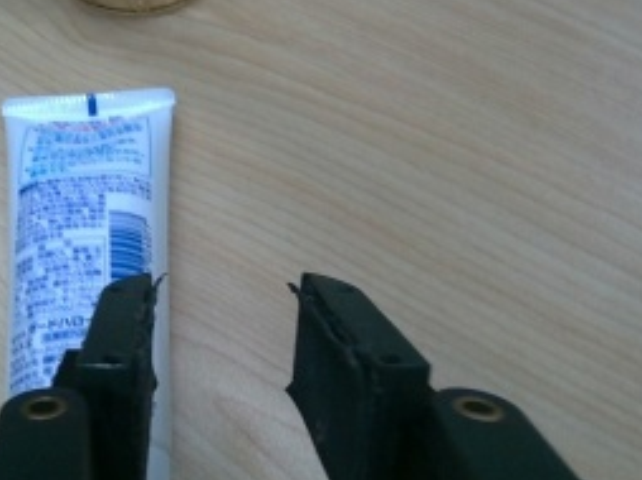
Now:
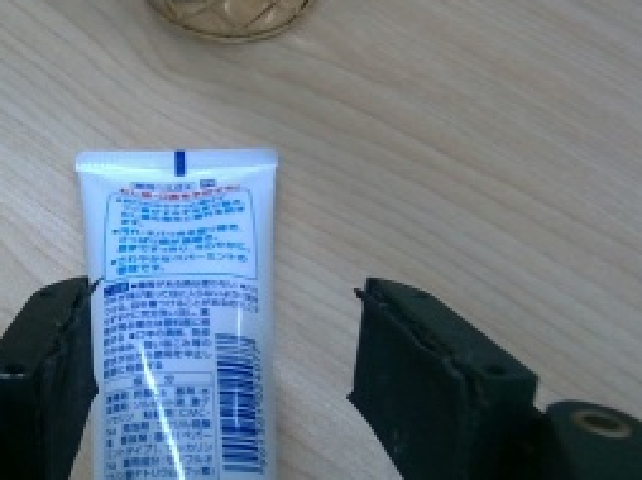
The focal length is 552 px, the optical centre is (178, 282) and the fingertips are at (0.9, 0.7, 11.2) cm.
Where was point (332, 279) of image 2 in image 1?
[225, 190]
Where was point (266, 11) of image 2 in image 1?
out of view
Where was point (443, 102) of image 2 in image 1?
[319, 52]
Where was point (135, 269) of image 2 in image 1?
[44, 172]
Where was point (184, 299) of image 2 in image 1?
[84, 188]
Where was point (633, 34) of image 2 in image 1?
out of view
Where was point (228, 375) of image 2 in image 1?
[119, 241]
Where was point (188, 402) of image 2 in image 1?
[82, 257]
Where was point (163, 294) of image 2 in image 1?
[66, 186]
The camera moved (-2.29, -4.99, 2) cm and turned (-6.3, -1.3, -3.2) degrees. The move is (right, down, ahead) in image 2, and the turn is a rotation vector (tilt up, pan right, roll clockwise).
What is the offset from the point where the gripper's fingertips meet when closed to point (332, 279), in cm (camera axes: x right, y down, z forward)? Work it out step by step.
Same point in image 1: (225, 190)
Lens distortion: small
Corrected for the turn = (225, 190) rotated by (6.3, 1.3, 3.2) degrees = (246, 129)
Shift in y = 129 - 279 = -150 px
Pixels from centre = 129 - 282 = -153 px
Depth = (focal length * move down - pixels from centre * move ahead) / shift = (552 * (-4.99) - (-153) * 2) / (-150) = (-2754.48 - (-306)) / (-150) = -2448.48 / (-150) = 16.3 cm
Right of the camera = (x - centre x) * depth / focal length = (332 - 178) * 16.3 / 552 = 4.5 cm
Down from the camera = (y - centre y) * depth / focal length = (279 - 282) * 16.3 / 552 = -0.1 cm
Offset = (right, down, depth) - fingertips = (4.5, -0.1, 16.3) - (0.9, 0.7, 11.2) = (3.6, -0.8, 5.1) cm
Between the fingers? no
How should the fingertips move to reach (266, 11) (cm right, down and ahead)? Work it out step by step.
Same point in image 1: out of view, so can't triangulate
Depth ~ 18.6 cm
Right of the camera = (x - centre x) * depth / focal length = (266 - 178) * 18.6 / 552 = 3.0 cm
Down from the camera = (y - centre y) * depth / focal length = (11 - 282) * 18.6 / 552 = -9.1 cm
Offset = (right, down, depth) - fingertips = (3.0, -9.1, 18.6) - (0.9, 0.7, 11.2) = (2.1, -9.8, 7.4) cm
Between the fingers? no
